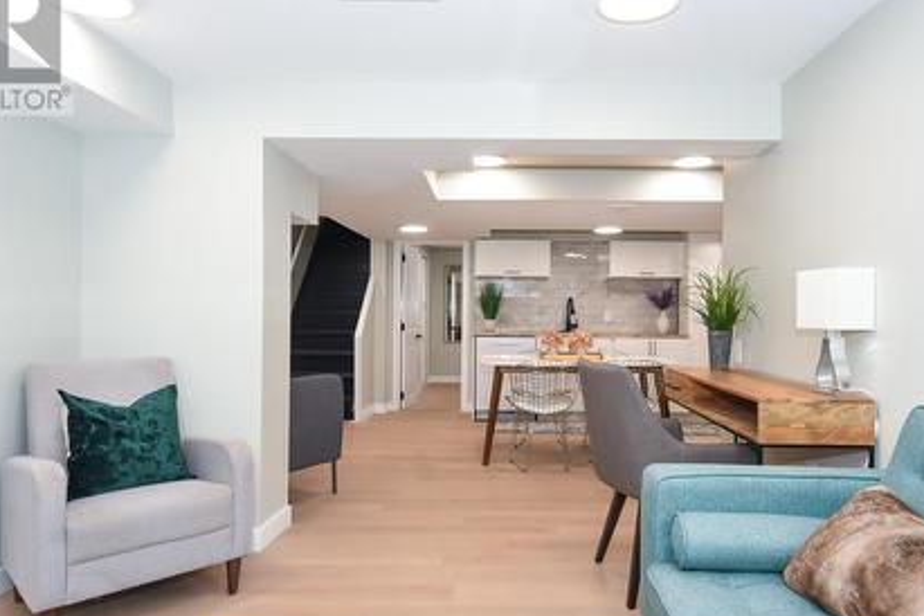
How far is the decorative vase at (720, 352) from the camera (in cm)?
339.8
